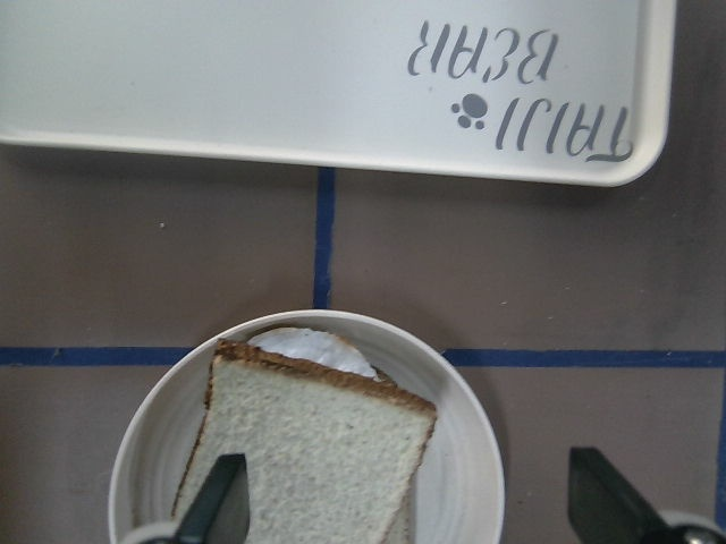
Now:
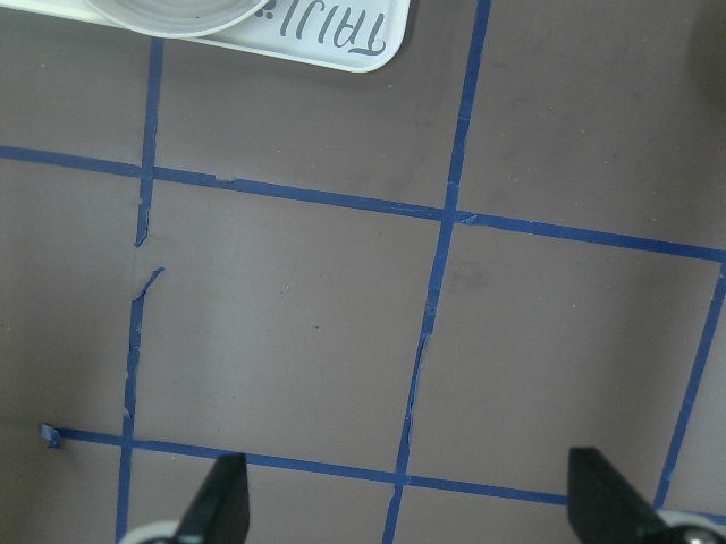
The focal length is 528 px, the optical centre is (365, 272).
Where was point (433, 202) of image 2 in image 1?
[712, 343]
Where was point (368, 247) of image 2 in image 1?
[634, 417]
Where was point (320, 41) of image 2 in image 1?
[548, 150]
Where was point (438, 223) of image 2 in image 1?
[721, 371]
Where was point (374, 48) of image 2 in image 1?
[619, 151]
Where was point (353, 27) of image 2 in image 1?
[590, 129]
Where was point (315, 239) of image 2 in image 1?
[564, 417]
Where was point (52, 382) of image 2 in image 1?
out of view
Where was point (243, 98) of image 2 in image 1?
[450, 236]
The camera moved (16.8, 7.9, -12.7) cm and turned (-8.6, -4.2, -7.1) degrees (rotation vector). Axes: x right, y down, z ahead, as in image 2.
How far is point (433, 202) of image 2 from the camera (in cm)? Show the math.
Same point in image 1: (712, 343)
Lens distortion: small
Without the rotation = (712, 343) rotated by (8.6, 4.2, 7.1) degrees = (757, 311)
Disparity in x = 757 − 433 = 324 px
Pixels from centre = 757 − 365 = 392 px
Depth = (focal length × move right − pixels from centre × move ahead) ÷ disparity = (528 × 16.8 − 392 × (-12.7)) ÷ 324 = (8870.4 − (-4978.4)) ÷ 324 = 13848.8 ÷ 324 = 42.7 cm
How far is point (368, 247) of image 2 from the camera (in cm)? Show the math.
Same point in image 1: (634, 417)
Lens distortion: small
Without the rotation = (634, 417) rotated by (8.6, 4.2, 7.1) degrees = (659, 373)
Disparity in x = 659 − 368 = 291 px
Pixels from centre = 659 − 365 = 294 px
Depth = (focal length × move right − pixels from centre × move ahead) ÷ disparity = (528 × 16.8 − 294 × (-12.7)) ÷ 291 = (8870.4 − (-3733.8)) ÷ 291 = 12604.2 ÷ 291 = 43.3 cm
